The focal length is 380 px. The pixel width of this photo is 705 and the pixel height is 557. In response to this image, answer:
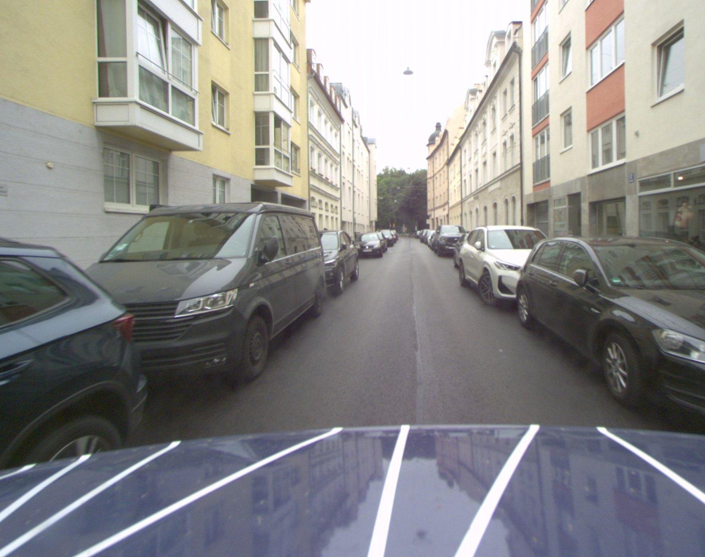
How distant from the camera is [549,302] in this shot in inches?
174

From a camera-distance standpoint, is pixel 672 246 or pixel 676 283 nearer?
pixel 676 283

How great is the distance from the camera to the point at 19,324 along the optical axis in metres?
2.12

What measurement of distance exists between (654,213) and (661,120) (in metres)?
2.32

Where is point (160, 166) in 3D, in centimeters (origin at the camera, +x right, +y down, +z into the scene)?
(-436, -263, 934)

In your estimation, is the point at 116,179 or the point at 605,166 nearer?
the point at 116,179

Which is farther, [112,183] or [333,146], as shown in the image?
[333,146]

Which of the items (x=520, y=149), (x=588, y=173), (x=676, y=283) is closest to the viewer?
(x=676, y=283)

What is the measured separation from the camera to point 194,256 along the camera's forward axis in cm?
593

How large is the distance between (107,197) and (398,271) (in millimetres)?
9635

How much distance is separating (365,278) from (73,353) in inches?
442

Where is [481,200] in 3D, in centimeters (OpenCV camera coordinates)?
(1070, -634, 2971)

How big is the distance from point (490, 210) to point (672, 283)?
2377cm

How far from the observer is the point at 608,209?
10656mm

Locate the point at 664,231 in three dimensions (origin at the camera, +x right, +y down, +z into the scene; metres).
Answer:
(8.00, -1.15, 8.70)

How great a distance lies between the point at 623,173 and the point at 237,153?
38.5ft

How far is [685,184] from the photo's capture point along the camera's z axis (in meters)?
8.40

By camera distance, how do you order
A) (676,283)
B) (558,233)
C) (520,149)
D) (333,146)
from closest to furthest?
(676,283)
(558,233)
(520,149)
(333,146)

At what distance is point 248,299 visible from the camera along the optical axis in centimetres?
436

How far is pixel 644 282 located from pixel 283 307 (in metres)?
4.71

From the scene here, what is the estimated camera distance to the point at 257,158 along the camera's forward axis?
14.6 meters

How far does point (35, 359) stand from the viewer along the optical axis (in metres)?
2.11

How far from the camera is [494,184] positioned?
24912 millimetres
